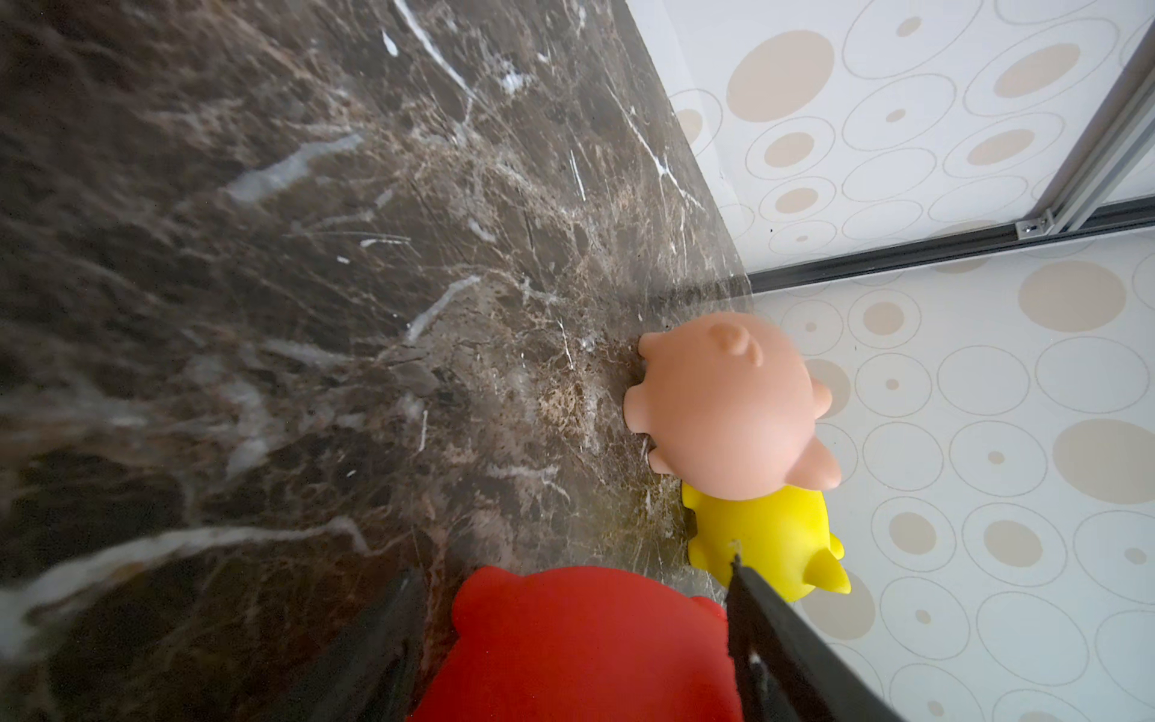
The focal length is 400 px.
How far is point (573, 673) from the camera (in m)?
0.084
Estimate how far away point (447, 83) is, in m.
0.153
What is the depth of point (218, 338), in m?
0.089
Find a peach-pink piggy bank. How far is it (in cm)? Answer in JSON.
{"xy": [728, 402], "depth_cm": 22.2}
